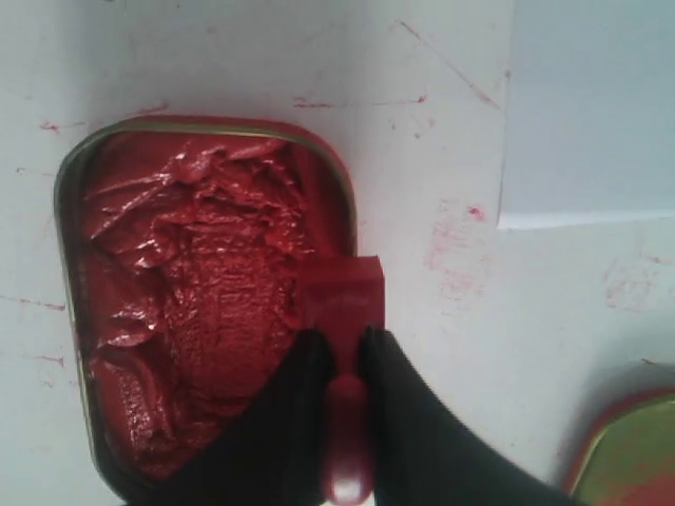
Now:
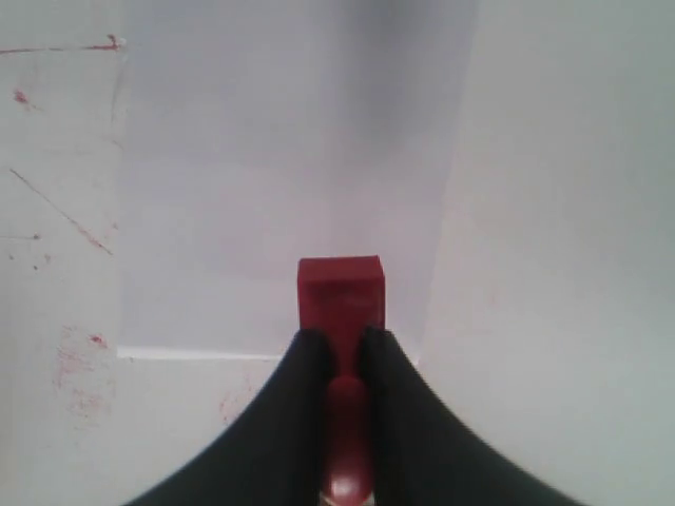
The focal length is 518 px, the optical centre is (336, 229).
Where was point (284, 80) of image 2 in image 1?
out of view
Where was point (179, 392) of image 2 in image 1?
[559, 265]
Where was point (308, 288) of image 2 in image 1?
moved
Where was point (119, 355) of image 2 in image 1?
[499, 227]
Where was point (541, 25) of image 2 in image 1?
out of view
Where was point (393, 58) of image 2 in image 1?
out of view
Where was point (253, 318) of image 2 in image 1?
[653, 170]
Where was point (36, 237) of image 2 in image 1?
[421, 100]
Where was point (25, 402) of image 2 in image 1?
[396, 286]
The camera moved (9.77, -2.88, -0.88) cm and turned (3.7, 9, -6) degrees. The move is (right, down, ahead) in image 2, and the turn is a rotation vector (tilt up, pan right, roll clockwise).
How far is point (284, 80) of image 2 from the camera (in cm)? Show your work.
Match in image 1: out of view, so can't triangulate
Estimated depth ≈ 15.4 cm
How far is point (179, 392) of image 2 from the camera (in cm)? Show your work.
Match in image 1: (559, 265)
Lens distortion: small
With the camera's turn undone = (559, 265) rotated by (-3.7, -9, 6) degrees = (463, 314)
Disparity in x = 463 − 179 = 284 px
Pixels from centre = 463 − 336 = 127 px
Depth = (focal length × move right − pixels from centre × move ahead) / disparity = (518 × 9.77 − 127 × (-0.88)) / 284 = (5060.86 − (-111.76)) / 284 = 5172.62 / 284 = 18.2 cm
